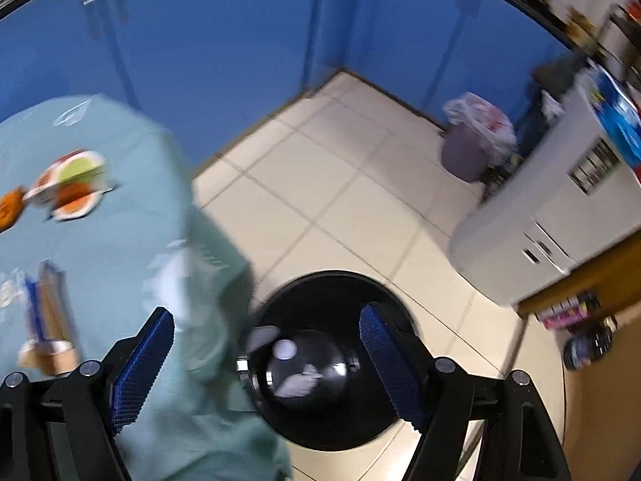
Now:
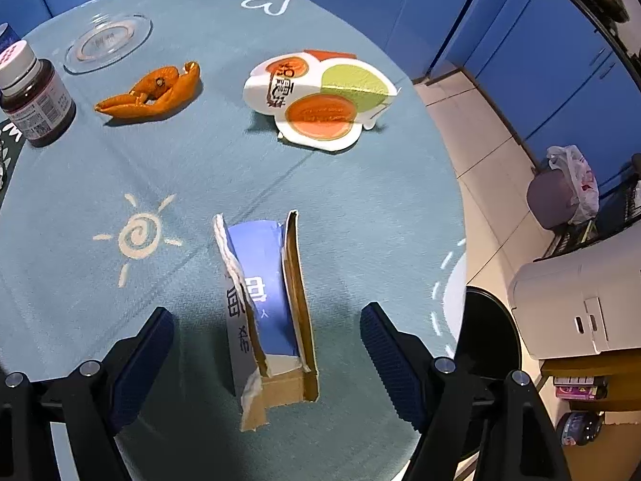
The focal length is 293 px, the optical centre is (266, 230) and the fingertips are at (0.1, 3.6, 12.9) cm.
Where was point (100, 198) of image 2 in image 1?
out of view
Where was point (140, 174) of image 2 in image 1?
[3, 261]
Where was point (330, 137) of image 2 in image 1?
[80, 207]
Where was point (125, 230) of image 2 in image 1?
out of view
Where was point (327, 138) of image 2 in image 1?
[79, 209]
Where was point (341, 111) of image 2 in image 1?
[81, 189]
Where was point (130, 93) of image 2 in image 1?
out of view
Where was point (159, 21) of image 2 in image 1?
[14, 152]
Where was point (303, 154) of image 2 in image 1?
[69, 224]
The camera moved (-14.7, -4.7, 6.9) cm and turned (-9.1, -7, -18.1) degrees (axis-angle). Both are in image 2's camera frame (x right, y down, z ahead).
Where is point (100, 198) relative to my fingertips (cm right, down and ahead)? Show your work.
Match in image 1: out of view, so can't triangulate
Estimated depth ≈ 14.0 cm
Right of the camera ≈ -9.0 cm
Down from the camera ≈ -1.7 cm
From the fingertips = (right, down, depth) - fingertips = (-9.0, -1.7, 14.0) - (0.1, 3.6, 12.9) = (-9.1, -5.3, 1.1) cm
Between the fingers? no
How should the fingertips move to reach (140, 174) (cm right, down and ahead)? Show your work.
Match in image 1: (3, 261)
Lens distortion: too large to triangulate
Estimated depth ≈ 14.5 cm
Right of the camera ≈ -6.8 cm
Down from the camera ≈ -3.0 cm
From the fingertips = (right, down, depth) - fingertips = (-6.8, -3.0, 14.5) - (0.1, 3.6, 12.9) = (-6.9, -6.6, 1.6) cm
Between the fingers? no
